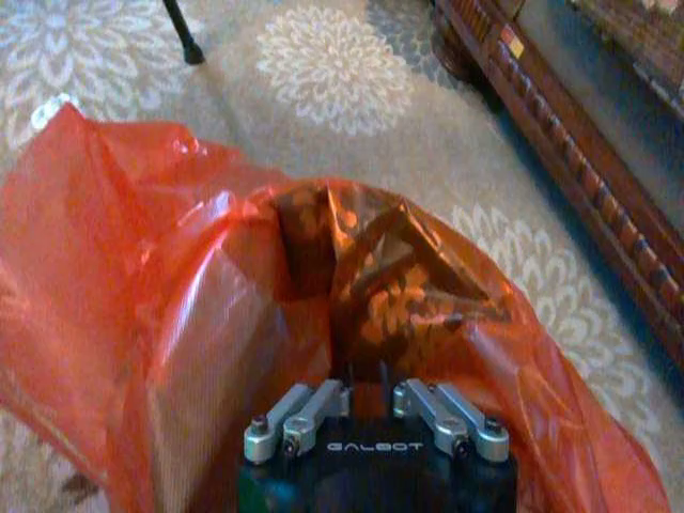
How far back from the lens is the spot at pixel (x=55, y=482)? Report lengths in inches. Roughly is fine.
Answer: 13in
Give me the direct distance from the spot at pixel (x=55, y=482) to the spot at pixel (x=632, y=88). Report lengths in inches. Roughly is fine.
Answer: 32in
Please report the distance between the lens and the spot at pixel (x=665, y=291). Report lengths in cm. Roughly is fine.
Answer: 49cm
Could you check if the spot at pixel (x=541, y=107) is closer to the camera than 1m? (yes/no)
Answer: Yes
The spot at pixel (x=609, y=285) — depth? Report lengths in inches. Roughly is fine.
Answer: 25in
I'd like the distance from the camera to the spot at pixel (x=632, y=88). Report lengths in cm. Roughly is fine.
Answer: 50cm
